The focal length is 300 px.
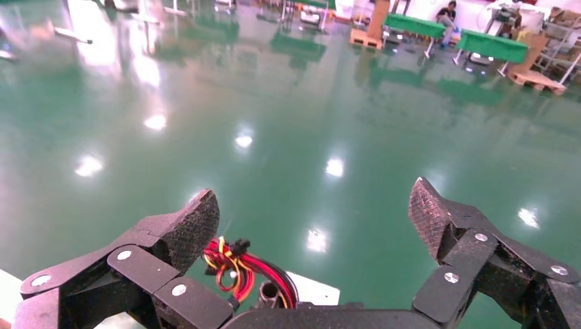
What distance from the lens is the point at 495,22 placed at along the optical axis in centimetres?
375.8

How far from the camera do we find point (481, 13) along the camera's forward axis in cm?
382.6

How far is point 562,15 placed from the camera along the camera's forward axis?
3755mm

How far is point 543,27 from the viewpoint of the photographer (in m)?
3.694

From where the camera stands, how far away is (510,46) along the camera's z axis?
361.9 cm
